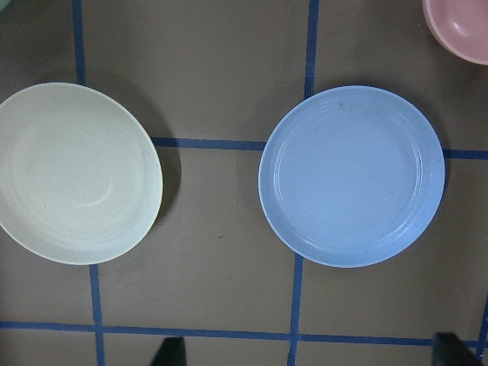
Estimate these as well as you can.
Operator: The white plate @ (70, 172) vs the blue plate @ (352, 176), closer to tool tip?
Robot: The blue plate
